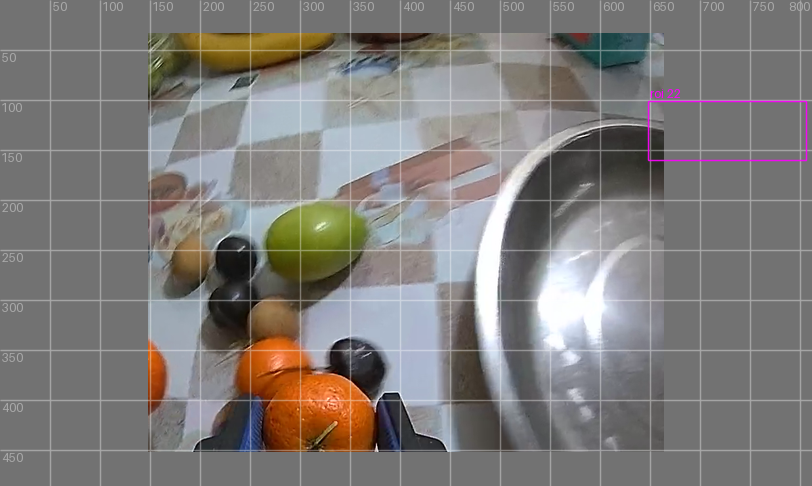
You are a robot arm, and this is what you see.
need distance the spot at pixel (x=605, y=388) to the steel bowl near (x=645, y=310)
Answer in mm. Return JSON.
{"estimate_mm": 50}
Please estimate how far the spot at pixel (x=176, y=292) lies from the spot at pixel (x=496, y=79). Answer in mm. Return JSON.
{"estimate_mm": 272}
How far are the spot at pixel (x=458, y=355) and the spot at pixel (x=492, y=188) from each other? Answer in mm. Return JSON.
{"estimate_mm": 101}
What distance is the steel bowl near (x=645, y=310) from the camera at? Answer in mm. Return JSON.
{"estimate_mm": 186}
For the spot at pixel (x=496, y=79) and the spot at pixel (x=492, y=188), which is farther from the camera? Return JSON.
{"estimate": "spot at pixel (x=496, y=79)"}
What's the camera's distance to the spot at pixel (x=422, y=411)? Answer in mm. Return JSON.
{"estimate_mm": 171}
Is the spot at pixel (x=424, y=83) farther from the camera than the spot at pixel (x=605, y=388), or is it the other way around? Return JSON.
{"estimate": "spot at pixel (x=424, y=83)"}
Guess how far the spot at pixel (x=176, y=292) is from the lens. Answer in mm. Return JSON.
{"estimate_mm": 218}
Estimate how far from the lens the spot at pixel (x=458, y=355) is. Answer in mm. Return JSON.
{"estimate_mm": 184}
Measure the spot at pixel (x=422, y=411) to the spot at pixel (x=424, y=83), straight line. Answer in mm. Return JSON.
{"estimate_mm": 230}
